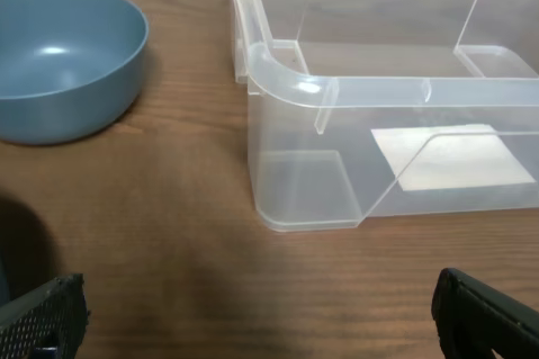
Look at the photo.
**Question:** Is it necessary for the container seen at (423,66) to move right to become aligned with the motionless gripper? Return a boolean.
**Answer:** false

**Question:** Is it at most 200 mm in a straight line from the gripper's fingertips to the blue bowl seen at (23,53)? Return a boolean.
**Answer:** false

